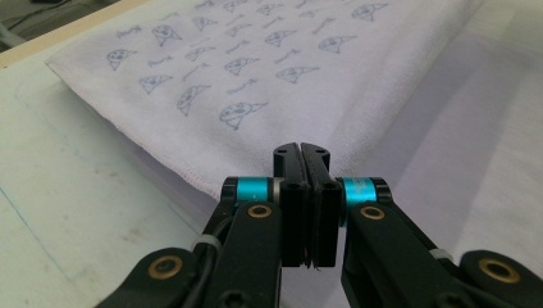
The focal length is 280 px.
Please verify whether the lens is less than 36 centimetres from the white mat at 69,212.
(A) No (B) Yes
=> B
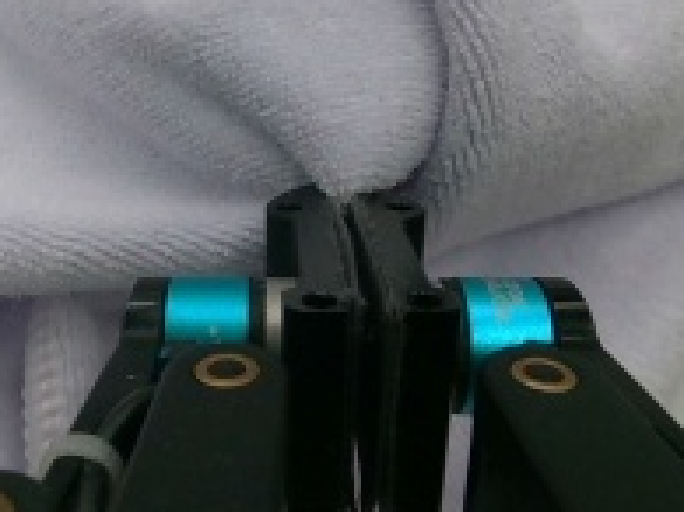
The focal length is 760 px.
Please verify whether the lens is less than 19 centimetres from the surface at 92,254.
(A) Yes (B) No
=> A
